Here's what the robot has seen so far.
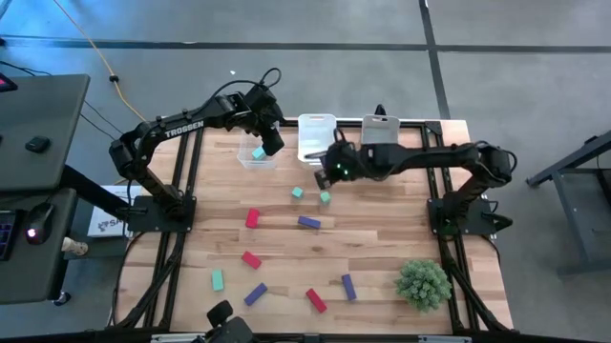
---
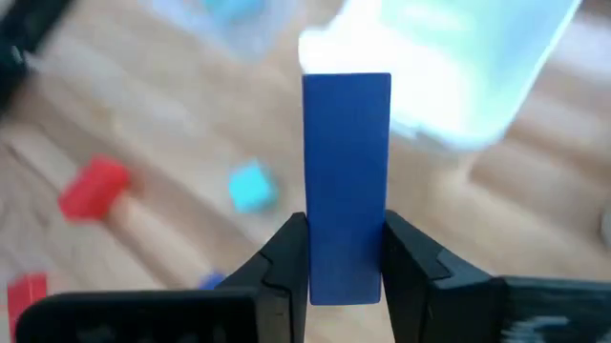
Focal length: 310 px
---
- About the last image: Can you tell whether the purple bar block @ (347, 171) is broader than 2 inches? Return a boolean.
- False
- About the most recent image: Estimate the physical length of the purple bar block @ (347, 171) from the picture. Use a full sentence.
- The true length of the purple bar block @ (347, 171), not its pixel size, is 2.9 inches.
